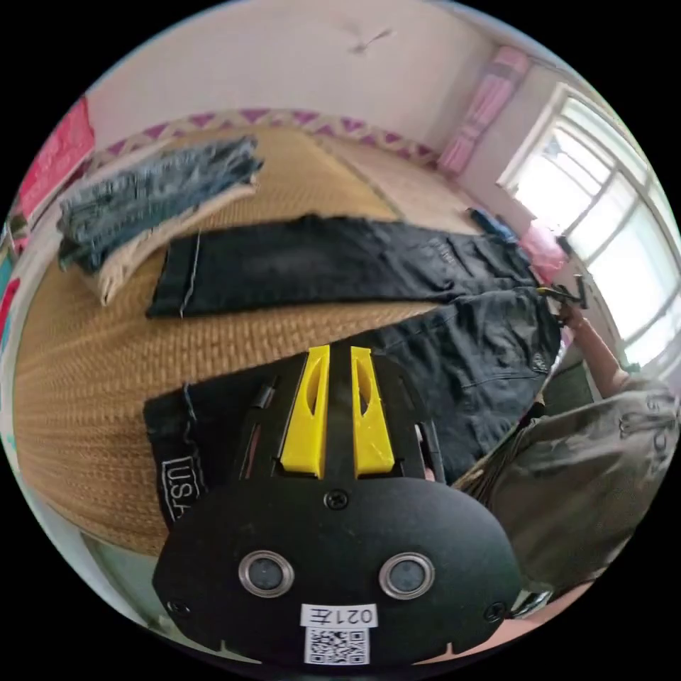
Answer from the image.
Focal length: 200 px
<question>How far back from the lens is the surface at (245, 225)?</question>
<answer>37 cm</answer>
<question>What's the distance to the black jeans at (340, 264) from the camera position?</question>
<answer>39 cm</answer>
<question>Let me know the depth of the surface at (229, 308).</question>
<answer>28 cm</answer>
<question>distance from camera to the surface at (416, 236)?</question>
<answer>58 cm</answer>
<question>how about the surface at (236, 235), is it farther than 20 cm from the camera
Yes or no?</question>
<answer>yes</answer>
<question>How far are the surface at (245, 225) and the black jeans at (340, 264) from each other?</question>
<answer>24 cm</answer>
